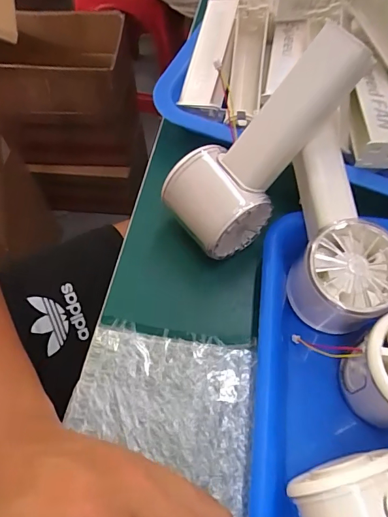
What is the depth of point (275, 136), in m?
0.24
